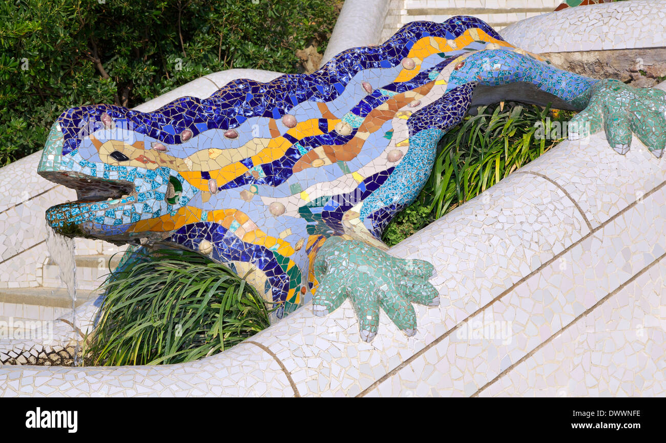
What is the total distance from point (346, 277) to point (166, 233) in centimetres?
118

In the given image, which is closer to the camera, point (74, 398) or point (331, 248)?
point (74, 398)

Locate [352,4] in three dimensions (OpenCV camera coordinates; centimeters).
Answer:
(23, -259, 750)

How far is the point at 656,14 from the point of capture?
205 inches

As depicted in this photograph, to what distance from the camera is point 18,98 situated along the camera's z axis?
20.6 feet

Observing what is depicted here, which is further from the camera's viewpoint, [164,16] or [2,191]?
[164,16]

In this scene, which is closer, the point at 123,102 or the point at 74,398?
the point at 74,398

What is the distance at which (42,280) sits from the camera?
17.5ft

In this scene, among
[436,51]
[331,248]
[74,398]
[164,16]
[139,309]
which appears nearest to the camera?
[74,398]

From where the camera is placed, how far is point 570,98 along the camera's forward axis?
4.45 m

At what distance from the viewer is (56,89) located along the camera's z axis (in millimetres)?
6395

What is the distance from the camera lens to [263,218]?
3723 mm

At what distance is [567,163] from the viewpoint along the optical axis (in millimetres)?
3523

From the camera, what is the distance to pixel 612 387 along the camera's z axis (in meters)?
3.17

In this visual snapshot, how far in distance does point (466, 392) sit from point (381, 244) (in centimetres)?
109

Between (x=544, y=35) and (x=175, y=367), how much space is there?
455 centimetres

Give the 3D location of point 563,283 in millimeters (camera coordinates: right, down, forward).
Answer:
(1163, 315, 3174)

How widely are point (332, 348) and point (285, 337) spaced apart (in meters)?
0.22

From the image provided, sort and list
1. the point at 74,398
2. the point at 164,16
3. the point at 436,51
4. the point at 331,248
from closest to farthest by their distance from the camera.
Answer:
the point at 74,398
the point at 331,248
the point at 436,51
the point at 164,16

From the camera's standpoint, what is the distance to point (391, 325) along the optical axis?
289 centimetres

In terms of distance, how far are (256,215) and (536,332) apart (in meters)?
1.69

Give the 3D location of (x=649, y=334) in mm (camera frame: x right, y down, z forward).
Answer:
(1683, 599, 3346)

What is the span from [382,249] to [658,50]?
127 inches
